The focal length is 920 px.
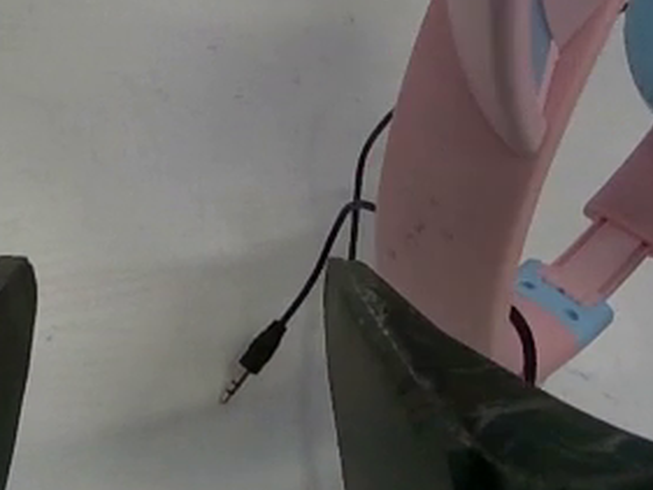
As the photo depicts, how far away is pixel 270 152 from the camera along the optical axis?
0.36 metres

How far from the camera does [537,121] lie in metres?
0.14

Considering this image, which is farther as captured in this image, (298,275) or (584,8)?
(298,275)

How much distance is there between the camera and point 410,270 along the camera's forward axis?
181 millimetres

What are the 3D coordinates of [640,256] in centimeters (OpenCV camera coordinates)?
(9.2, 0.3, 28.4)

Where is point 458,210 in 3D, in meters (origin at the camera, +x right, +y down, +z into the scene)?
(0.023, -0.006, 0.163)

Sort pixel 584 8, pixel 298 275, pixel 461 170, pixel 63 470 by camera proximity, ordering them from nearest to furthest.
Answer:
pixel 584 8 → pixel 461 170 → pixel 63 470 → pixel 298 275

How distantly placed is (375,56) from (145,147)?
0.421ft

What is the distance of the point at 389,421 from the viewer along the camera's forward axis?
0.09 metres

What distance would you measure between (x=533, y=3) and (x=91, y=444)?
0.694 ft

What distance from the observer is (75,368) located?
0.29 meters

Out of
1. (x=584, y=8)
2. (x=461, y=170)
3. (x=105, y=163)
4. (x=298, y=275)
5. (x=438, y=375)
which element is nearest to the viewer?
(x=438, y=375)

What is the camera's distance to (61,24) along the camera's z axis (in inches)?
12.23

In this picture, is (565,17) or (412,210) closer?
(565,17)

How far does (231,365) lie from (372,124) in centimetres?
12.8

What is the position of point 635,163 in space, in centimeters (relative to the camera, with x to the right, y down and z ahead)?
(9.4, -2.6, 29.3)

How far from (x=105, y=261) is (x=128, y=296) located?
0.01 meters

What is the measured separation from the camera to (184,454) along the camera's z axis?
1.008ft

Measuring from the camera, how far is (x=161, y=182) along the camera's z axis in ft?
1.06

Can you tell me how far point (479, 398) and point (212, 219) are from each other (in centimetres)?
25.1

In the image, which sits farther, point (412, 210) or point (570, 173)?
point (570, 173)

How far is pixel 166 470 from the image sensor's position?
30.2cm

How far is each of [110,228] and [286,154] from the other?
85 millimetres
